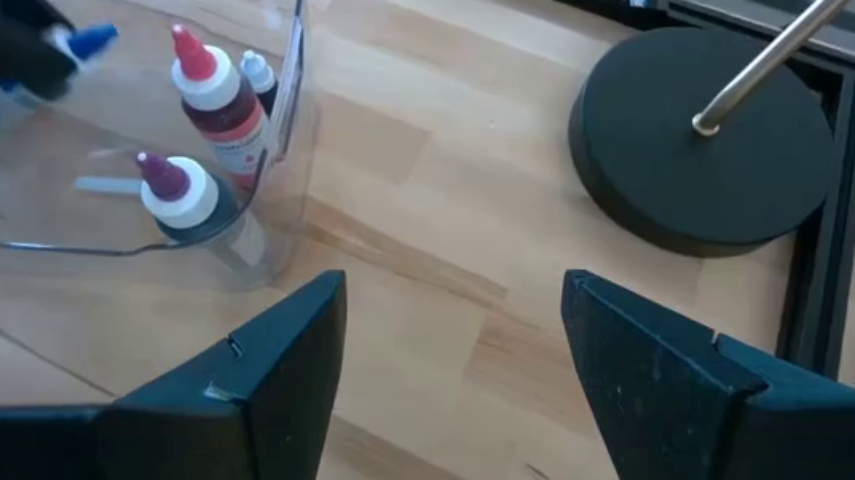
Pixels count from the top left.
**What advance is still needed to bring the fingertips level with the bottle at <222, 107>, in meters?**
roughly 0.108 m

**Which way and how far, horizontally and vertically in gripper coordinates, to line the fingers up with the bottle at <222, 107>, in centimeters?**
left: 8.6 cm; up: 2.2 cm

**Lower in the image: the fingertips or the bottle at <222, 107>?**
the fingertips

